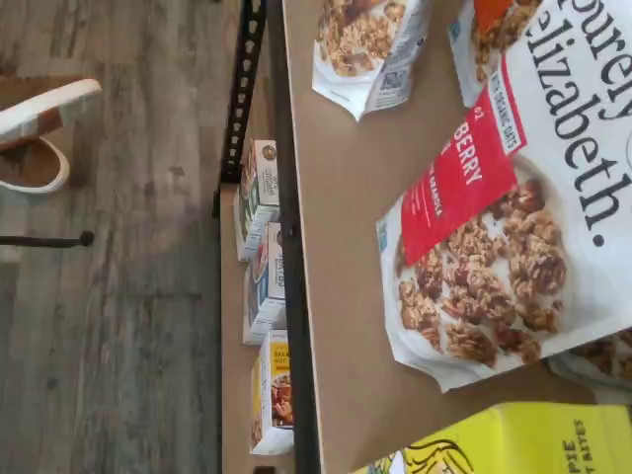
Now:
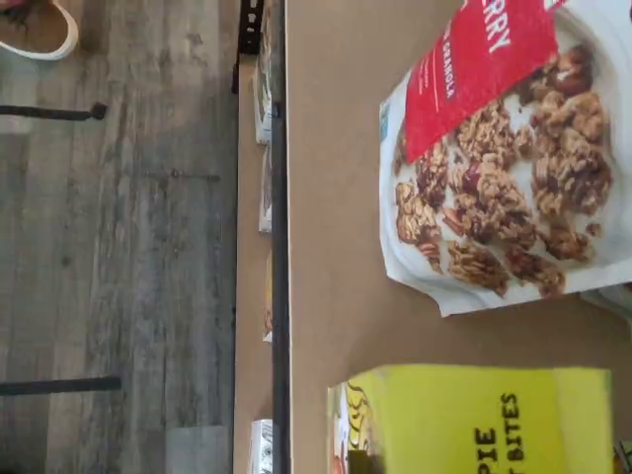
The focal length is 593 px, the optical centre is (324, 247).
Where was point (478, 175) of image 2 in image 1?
[467, 271]
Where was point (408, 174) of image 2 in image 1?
[408, 274]
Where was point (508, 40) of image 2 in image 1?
[480, 176]
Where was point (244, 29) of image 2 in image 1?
[226, 162]
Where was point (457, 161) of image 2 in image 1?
[449, 262]
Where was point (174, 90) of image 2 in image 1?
[158, 217]
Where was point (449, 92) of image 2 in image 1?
[438, 212]
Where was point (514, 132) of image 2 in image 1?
[492, 239]
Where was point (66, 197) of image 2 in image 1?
[53, 321]
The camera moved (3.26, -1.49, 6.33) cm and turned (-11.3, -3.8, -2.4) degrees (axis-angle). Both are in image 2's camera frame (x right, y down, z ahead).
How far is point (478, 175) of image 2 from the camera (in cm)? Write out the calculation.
In image 1: (467, 271)
Lens distortion: small
With the camera's turn undone = (467, 271) rotated by (11.3, 3.8, 2.4) degrees = (513, 160)
Shift in x = 513 - 478 = 35 px
Pixels from centre = 513 - 324 = 189 px
Depth = (focal length · move right - pixels from centre · move ahead) / shift = (593 · 3.26 - 189 · 6.33) / 35 = (1933.18 - 1196.37) / 35 = 736.81 / 35 = 21.1 cm
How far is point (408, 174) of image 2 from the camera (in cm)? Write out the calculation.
In image 1: (408, 274)
Lens distortion: small
With the camera's turn undone = (408, 274) rotated by (11.3, 3.8, 2.4) degrees = (451, 160)
Shift in x = 451 - 408 = 43 px
Pixels from centre = 451 - 324 = 127 px
Depth = (focal length · move right - pixels from centre · move ahead) / shift = (593 · 3.26 - 127 · 6.33) / 43 = (1933.18 - 803.91) / 43 = 1129.27 / 43 = 26.3 cm
